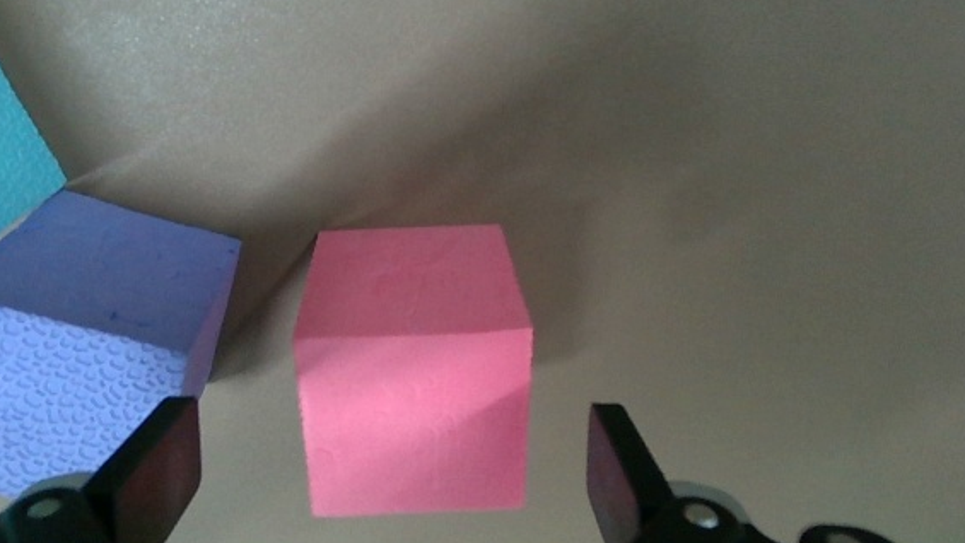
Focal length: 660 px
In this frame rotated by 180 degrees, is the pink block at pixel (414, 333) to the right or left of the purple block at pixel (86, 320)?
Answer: Left.
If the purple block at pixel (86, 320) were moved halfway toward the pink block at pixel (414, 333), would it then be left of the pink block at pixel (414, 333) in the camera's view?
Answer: Yes.
